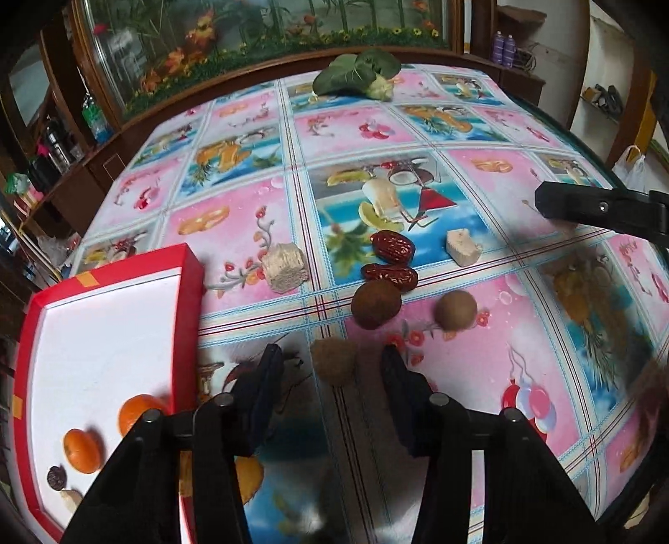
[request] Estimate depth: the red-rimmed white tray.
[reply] Around 137 millimetres.
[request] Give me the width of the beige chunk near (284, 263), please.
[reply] Approximately 25 millimetres.
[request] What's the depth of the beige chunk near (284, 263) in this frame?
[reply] Roughly 143 millimetres from the viewpoint.
